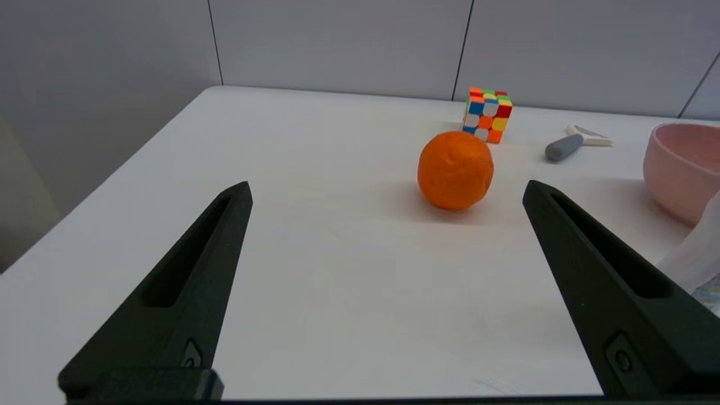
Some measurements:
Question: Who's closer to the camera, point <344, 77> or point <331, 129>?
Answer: point <331, 129>

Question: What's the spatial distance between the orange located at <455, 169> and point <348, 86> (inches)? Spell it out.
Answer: fourteen inches

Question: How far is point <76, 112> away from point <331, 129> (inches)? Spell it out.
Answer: twenty-one inches

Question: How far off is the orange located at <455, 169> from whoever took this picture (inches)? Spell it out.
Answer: thirteen inches

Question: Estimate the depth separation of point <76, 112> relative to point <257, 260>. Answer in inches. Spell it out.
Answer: fourteen inches

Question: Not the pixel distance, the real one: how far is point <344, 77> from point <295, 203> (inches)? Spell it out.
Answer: thirteen inches

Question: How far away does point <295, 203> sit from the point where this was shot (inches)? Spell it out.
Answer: fifteen inches

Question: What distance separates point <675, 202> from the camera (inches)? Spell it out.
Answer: fourteen inches

